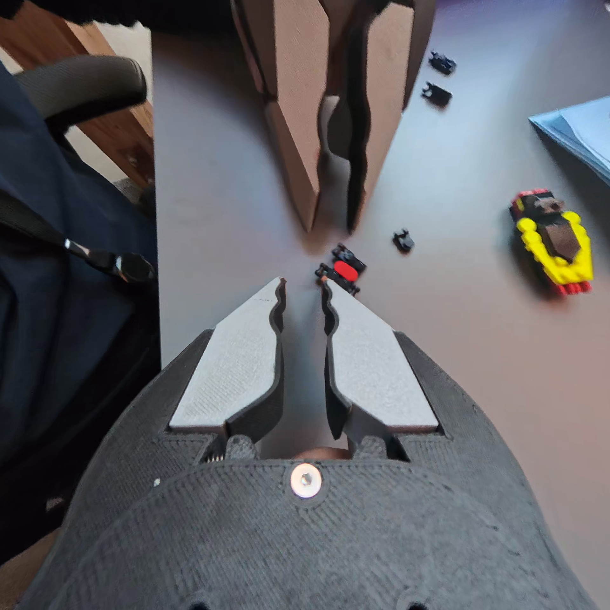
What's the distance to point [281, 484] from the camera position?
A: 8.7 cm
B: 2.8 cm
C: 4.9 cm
C: 4.9 cm
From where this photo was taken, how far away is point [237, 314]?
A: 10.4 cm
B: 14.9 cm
A: 10.4 cm
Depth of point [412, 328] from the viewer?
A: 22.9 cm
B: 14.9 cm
B: 14.9 cm
